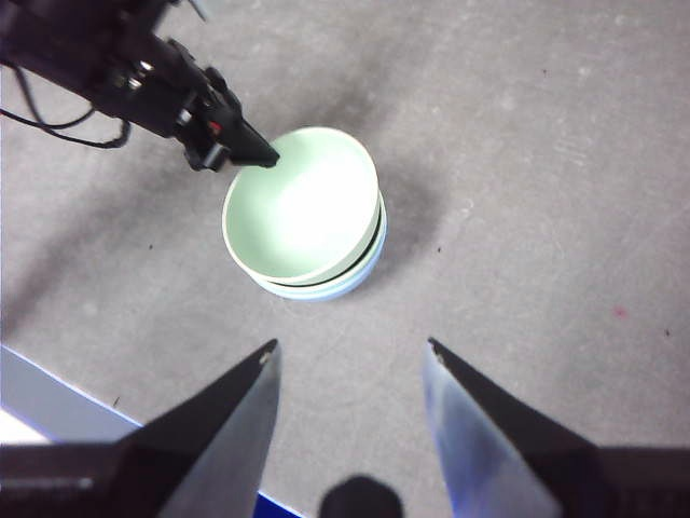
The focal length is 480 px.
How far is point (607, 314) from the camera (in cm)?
40.9
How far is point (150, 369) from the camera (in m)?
0.46
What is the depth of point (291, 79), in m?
0.59
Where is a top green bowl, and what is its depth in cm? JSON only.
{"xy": [300, 216], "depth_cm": 43.6}
